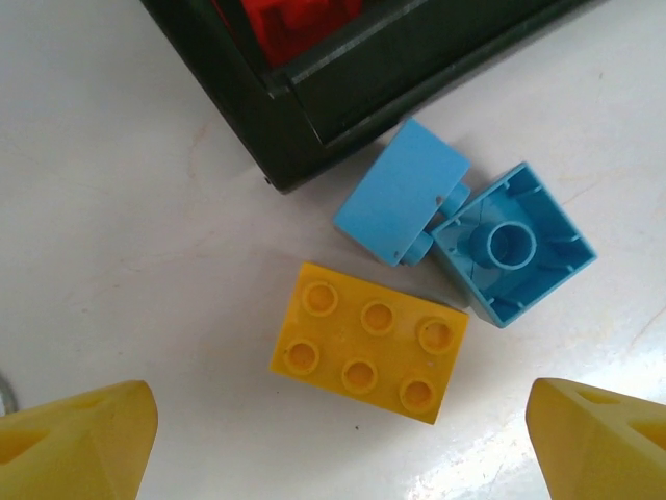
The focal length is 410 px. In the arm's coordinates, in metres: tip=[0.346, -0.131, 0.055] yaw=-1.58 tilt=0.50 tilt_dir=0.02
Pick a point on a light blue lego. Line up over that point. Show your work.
Light blue lego: pixel (412, 182)
Spot straight below the gripper: (341, 382)
Gap right in the image ≈ 0.019 m
Gap up in the image ≈ 0.051 m
Image right, in the arm's axes = (cos(yaw), sin(yaw)) = (cos(-1.58), sin(-1.58)) = (-0.009, -1.000)
Image up, in the arm's axes = (-sin(yaw), cos(yaw)) = (1.000, -0.009)
Move = gap right · image right + gap up · image up = 0.019 · (-0.009, -1.000) + 0.051 · (1.000, -0.009) = (0.051, -0.019) m
Goal = tip + move = (0.346, -0.131) + (0.051, -0.019) = (0.397, -0.150) m
Distance to move = √(0.051² + (-0.019)²) = 0.054 m
Lined up before the move (within 0.02 m)? 0.054 ≥ 0.02, so no
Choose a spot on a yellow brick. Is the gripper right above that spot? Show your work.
Yellow brick: pixel (368, 343)
Spot straight below the gripper: (341, 382)
Gap right in the image ≈ 0.008 m
Gap up in the image ≈ 0.011 m
Image right, in the arm's axes = (cos(yaw), sin(yaw)) = (cos(-1.58), sin(-1.58)) = (-0.009, -1.000)
Image up, in the arm's axes = (-sin(yaw), cos(yaw)) = (1.000, -0.009)
Move = gap right · image right + gap up · image up = 0.008 · (-0.009, -1.000) + 0.011 · (1.000, -0.009) = (0.011, -0.008) m
Goal = tip + move = (0.346, -0.131) + (0.011, -0.008) = (0.357, -0.139) m
Distance to move = √(0.011² + (-0.008)²) = 0.014 m
Lined up (within 0.02 m)? 0.014 < 0.02, so yes
